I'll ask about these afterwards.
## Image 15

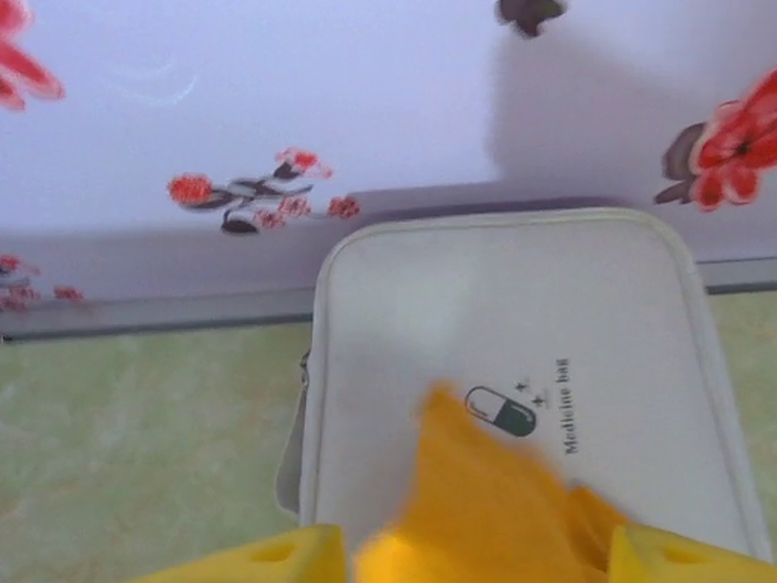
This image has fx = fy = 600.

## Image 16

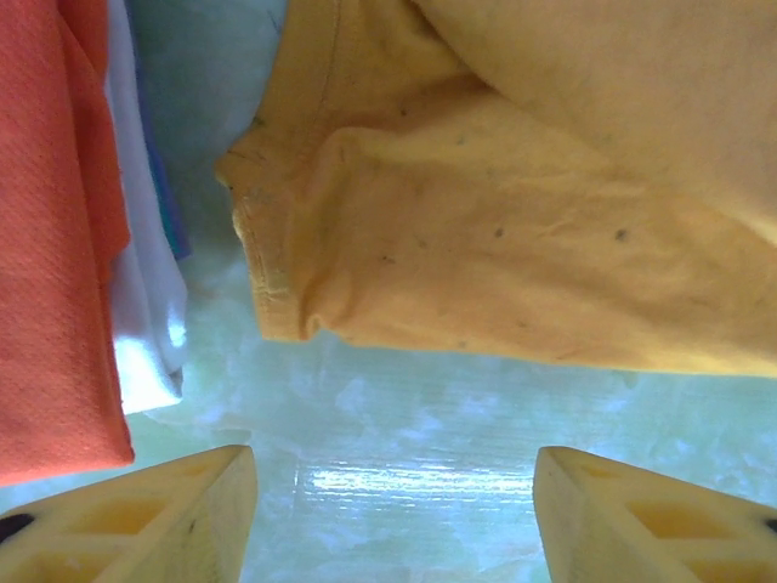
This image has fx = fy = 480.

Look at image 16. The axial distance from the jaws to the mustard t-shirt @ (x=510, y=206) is four inches.
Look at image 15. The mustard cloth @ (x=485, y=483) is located eight inches from the end effector's fingertips.
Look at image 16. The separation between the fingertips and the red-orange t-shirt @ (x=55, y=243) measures three inches.
